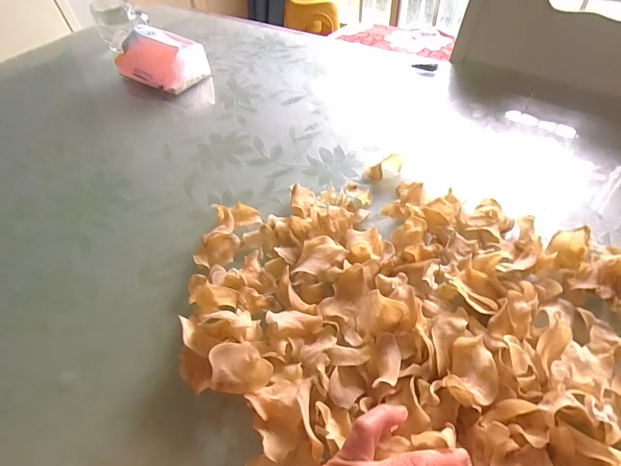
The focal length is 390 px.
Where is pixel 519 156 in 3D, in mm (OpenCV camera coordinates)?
(283, -103, 528)

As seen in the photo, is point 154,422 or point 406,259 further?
point 406,259

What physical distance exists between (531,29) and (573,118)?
0.615ft

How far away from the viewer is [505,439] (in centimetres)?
26.4

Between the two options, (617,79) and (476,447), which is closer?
(476,447)

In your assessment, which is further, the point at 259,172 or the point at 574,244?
the point at 259,172

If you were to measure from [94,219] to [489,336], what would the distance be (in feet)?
1.45

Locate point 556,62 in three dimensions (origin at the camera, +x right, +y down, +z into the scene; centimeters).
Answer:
(41.0, -28.4, 64.8)

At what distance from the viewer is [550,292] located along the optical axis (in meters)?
0.36

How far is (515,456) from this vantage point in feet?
0.86

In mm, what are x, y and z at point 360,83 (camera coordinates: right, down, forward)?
(85, -251, 656)

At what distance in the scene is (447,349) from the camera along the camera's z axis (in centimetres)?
32.0

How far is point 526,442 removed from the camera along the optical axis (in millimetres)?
265

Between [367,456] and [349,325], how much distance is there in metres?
0.12

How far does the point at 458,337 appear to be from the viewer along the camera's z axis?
0.32m

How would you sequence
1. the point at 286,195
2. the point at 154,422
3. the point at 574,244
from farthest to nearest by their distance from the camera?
1. the point at 286,195
2. the point at 574,244
3. the point at 154,422

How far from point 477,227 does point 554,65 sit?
1.401ft

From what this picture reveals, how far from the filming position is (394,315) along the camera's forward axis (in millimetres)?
328

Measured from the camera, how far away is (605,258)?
1.215 feet

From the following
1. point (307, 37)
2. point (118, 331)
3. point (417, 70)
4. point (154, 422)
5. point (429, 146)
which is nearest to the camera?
point (154, 422)

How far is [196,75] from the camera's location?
67.0 cm

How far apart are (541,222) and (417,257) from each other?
16.9 cm
